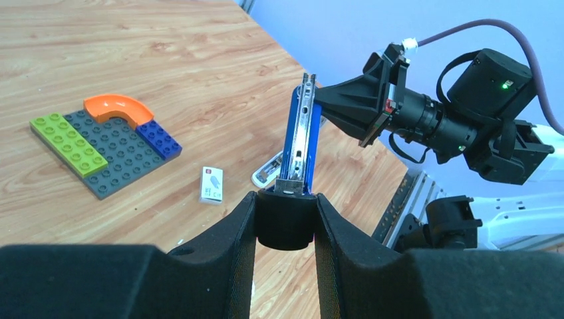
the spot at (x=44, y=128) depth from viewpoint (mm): 344
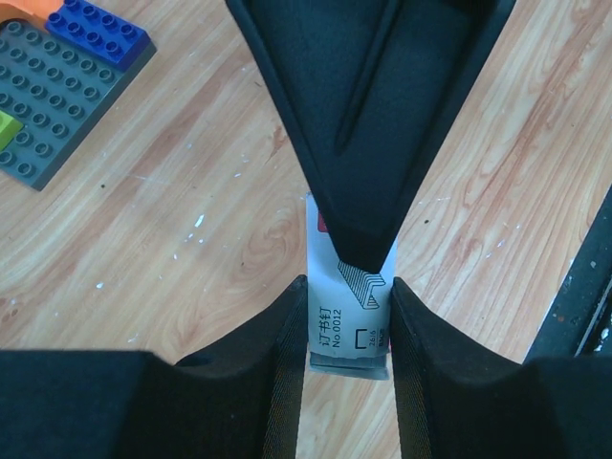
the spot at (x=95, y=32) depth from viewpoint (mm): 294
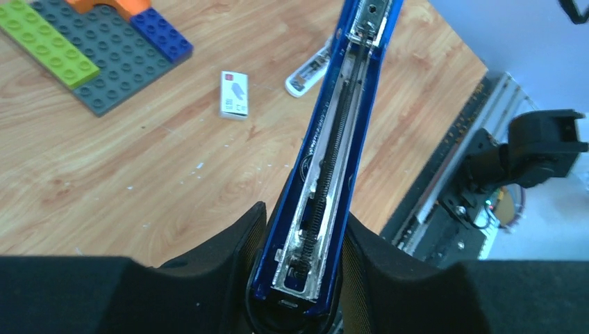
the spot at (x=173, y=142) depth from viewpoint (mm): 320
